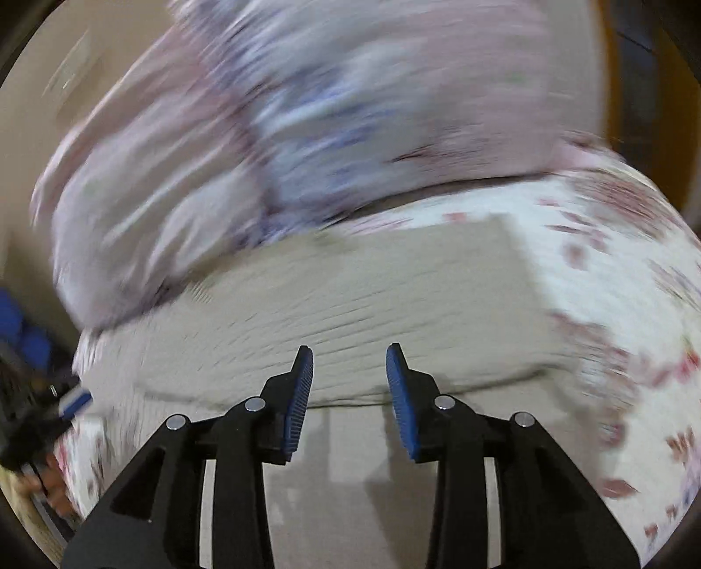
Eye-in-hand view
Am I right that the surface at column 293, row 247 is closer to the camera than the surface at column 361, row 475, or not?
no
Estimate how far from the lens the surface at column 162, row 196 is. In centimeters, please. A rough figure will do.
25 cm
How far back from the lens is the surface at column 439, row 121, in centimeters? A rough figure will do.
23 cm
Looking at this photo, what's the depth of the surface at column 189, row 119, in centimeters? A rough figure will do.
22 cm
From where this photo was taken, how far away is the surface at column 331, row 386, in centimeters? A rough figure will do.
17 cm
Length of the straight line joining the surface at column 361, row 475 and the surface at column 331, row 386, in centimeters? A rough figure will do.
6 cm
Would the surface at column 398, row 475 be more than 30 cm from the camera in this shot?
no
